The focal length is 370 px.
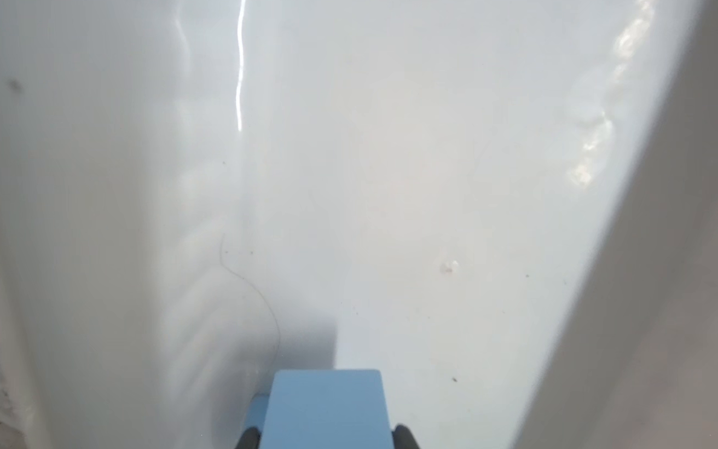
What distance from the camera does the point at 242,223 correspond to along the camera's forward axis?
108mm

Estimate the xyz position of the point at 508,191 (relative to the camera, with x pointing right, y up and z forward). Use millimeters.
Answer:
(40, 8, 104)

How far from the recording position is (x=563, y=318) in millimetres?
119

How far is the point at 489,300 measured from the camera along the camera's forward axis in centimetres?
11.6

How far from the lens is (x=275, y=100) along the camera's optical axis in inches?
3.71

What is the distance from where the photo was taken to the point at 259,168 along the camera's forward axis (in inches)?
3.98

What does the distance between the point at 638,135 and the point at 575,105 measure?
0.018 m

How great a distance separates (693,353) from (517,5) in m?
0.105

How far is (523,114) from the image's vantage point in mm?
96

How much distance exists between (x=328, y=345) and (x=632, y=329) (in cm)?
9.4

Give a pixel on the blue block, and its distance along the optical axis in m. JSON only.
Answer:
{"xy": [327, 443], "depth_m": 0.075}

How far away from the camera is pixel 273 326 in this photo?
121mm

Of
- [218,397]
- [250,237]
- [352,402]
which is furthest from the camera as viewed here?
[218,397]

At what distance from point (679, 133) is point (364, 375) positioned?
0.316 ft

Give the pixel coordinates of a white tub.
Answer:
(65, 180)

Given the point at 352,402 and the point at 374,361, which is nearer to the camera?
the point at 352,402

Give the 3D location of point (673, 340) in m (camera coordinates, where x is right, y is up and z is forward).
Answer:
(0.092, -0.032, 0.116)

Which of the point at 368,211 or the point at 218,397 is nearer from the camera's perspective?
the point at 368,211

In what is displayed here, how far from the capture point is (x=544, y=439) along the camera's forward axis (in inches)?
5.44
